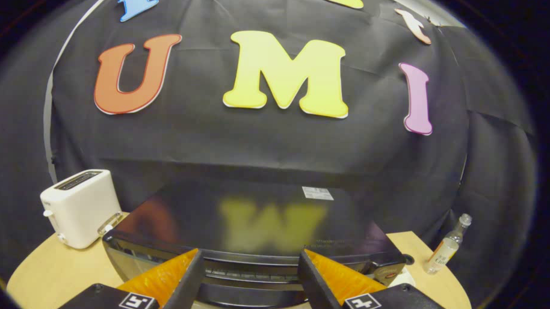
[INFO] point (171, 171) distance from viewpoint: 18.9 in
[INFO] shallower of the small red control at (390, 275) and point (166, 85): the small red control at (390, 275)
[INFO] nearer item, point (251, 217) vs point (278, 59): point (251, 217)
[INFO] distance from camera to point (315, 205): 10.8 in
[INFO] more remote of point (374, 152) and point (141, 292): point (374, 152)
[INFO] straight-line distance point (251, 217) to point (315, 205): 4.0 in
[INFO] point (166, 85) / the small red control at (390, 275) distance: 25.5 in
